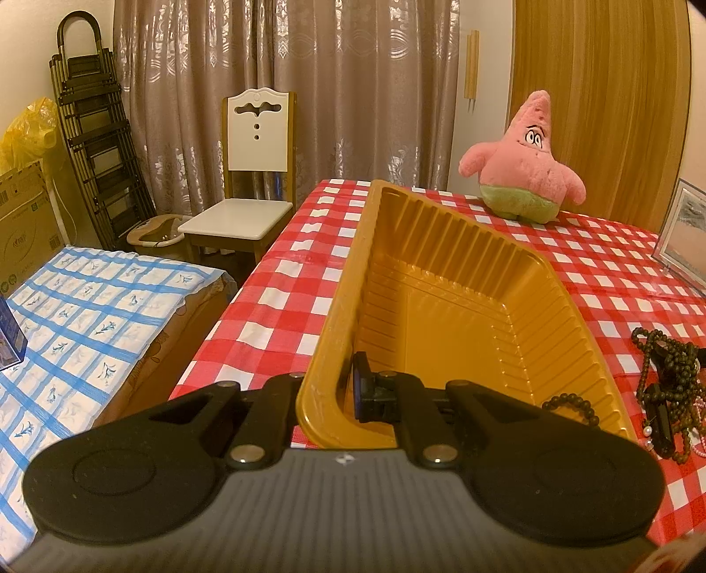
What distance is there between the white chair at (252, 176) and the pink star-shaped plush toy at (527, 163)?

135.1 cm.

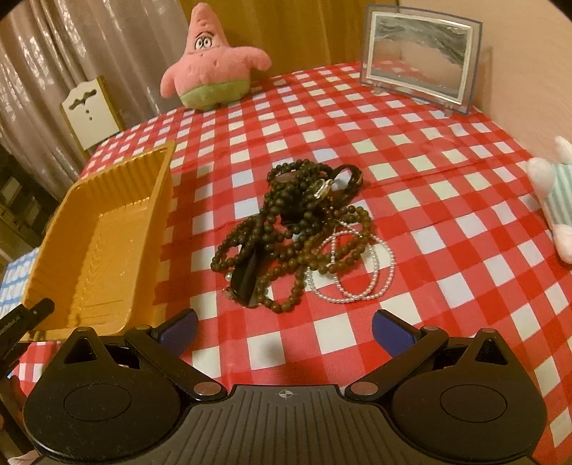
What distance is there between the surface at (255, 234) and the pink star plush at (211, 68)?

39.1 cm.

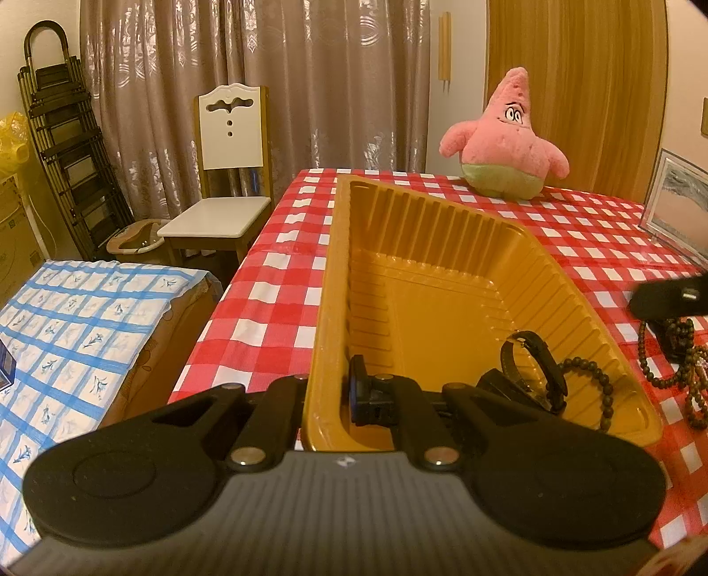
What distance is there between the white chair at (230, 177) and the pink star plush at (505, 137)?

133.0 cm.

